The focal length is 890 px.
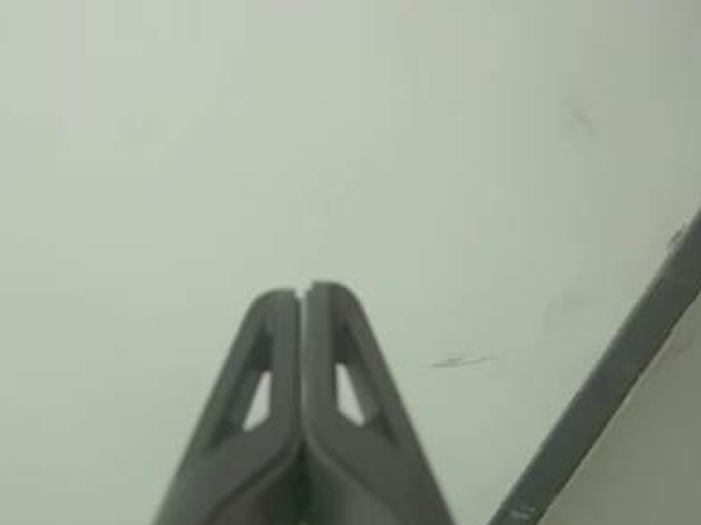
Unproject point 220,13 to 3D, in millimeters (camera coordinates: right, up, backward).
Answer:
(-103, 195, -720)

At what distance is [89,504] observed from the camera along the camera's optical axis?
3.103 feet

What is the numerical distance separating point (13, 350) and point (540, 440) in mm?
550

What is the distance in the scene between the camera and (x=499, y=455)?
0.954 metres

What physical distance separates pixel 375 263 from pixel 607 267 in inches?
8.48

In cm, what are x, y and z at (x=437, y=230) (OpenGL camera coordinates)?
(7.8, 2.8, -82.6)

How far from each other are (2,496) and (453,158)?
59.7cm

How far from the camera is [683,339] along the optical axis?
877mm

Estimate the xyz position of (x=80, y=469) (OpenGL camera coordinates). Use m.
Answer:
(-0.289, -0.221, -0.923)

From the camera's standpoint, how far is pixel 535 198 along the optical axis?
82.1 centimetres

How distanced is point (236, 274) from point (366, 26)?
0.808 ft

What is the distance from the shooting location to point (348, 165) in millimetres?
789

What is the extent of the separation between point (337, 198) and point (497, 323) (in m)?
0.206

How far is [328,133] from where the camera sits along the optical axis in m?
0.775

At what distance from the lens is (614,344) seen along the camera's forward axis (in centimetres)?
89.6

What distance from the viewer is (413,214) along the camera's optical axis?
0.817 meters

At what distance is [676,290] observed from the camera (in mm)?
873
